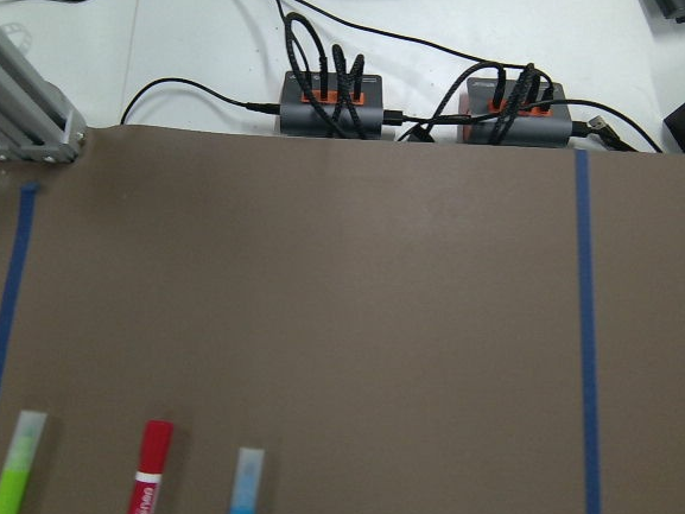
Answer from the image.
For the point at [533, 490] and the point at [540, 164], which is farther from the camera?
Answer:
The point at [540, 164].
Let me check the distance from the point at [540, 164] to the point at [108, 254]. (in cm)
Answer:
32.3 cm.
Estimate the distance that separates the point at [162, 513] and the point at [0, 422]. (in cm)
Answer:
12.2 cm.
